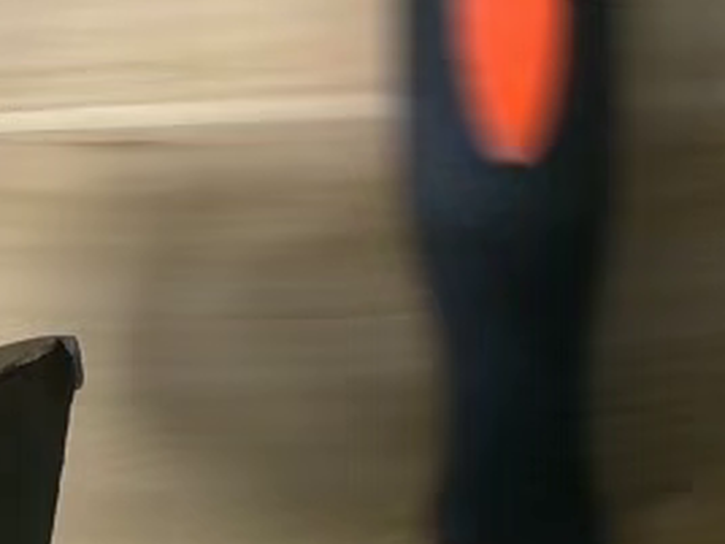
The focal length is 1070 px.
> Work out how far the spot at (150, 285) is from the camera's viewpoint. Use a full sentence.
The distance between the lens and the spot at (150, 285) is 13.6 centimetres.
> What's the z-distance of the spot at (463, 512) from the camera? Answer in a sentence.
The distance between the camera and the spot at (463, 512) comes out to 11.3 centimetres.
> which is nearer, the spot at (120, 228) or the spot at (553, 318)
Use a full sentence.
In the comparison between the spot at (120, 228) and the spot at (553, 318), the closer to the camera is the spot at (553, 318).
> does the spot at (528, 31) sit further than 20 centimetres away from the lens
no
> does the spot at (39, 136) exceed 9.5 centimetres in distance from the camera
yes
